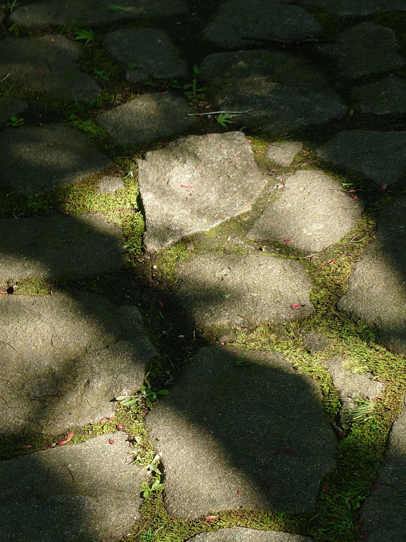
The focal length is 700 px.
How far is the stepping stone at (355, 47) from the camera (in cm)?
297.5
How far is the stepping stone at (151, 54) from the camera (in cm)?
315.0
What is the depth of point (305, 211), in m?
2.389
